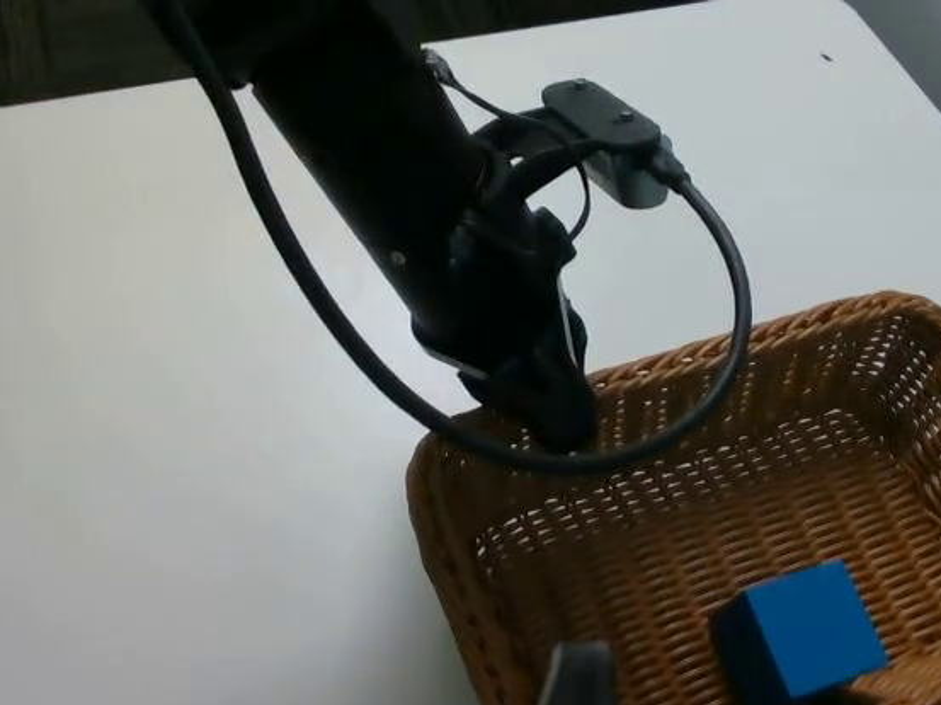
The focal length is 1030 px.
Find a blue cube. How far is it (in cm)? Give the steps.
Pixel: (798, 641)
Endpoints: (724, 673), (865, 606)
Size in pixels = sqrt((865 - 724)^2 + (673 - 606)^2) = 156 px
Actual size ≈ 7.3 cm
Distance = focal length * actual size / size in pixels = 1030 * 7.3 / 156 = 48.2 cm
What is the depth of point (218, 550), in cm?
50.0
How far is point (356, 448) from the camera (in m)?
0.540
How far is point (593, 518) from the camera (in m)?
0.526
